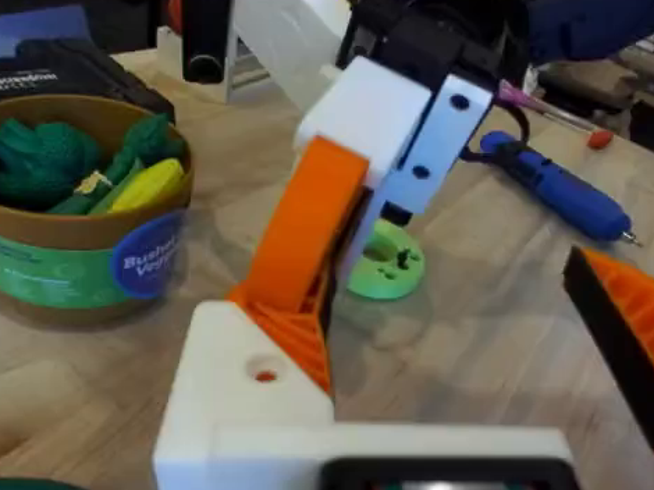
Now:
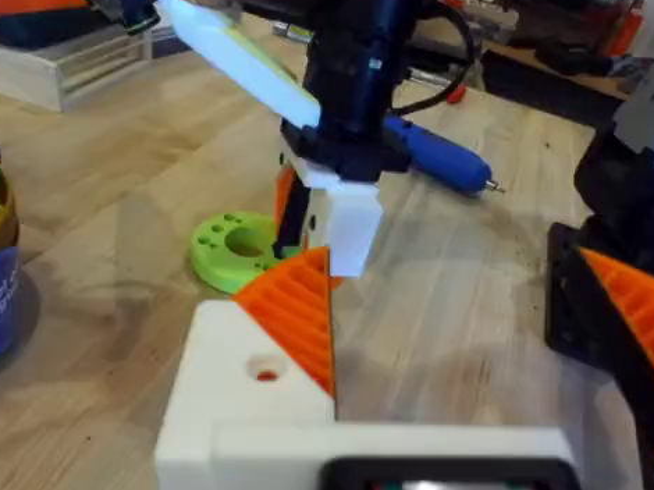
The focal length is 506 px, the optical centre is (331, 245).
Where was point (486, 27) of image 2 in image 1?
[643, 76]
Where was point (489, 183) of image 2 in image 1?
[625, 234]
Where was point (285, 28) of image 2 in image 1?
hidden
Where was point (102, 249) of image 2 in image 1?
[244, 228]
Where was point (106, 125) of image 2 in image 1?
[261, 121]
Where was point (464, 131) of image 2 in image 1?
[605, 178]
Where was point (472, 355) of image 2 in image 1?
[581, 404]
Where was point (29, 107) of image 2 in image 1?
[201, 96]
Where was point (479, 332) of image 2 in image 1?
[592, 382]
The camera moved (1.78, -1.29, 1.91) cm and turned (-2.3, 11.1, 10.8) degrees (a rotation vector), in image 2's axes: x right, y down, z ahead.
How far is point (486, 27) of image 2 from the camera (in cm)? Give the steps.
Match in image 1: (643, 76)
Lens distortion: small
Without the rotation = (643, 76) rotated by (2.3, -11.1, -10.8) degrees = (490, 26)
Disparity in x = 490 − 486 = 4 px, too small to triangulate
Depth ≈ 168.3 cm
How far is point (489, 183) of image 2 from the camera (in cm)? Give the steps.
Match in image 1: (625, 234)
Lens distortion: small
Without the rotation = (625, 234) rotated by (2.3, -11.1, -10.8) degrees = (499, 174)
Disparity in x = 499 − 489 = 10 px
Pixels from centre = 499 − 331 = 168 px
Depth = (focal length × move right − pixels from centre × move ahead) ÷ disparity = (506 × 1.78 − 168 × 1.91) ÷ 10 = (900.68 − 320.88) ÷ 10 = 579.8 ÷ 10 = 58.0 cm
